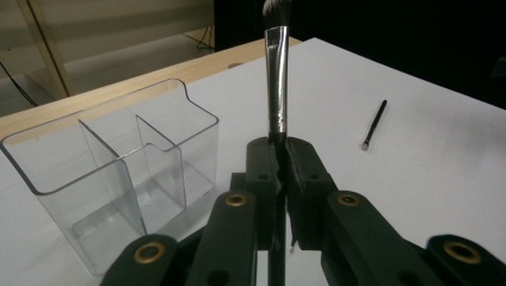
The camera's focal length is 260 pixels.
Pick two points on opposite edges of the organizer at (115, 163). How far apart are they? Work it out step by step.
Actual size ~ 12.8 cm
Opposite edges: (47, 210), (193, 104)
Size in pixels = sqrt((193 - 47)**2 + (210 - 104)**2) = 180 px
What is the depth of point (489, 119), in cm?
44.7
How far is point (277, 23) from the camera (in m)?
0.086
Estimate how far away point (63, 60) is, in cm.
122.7
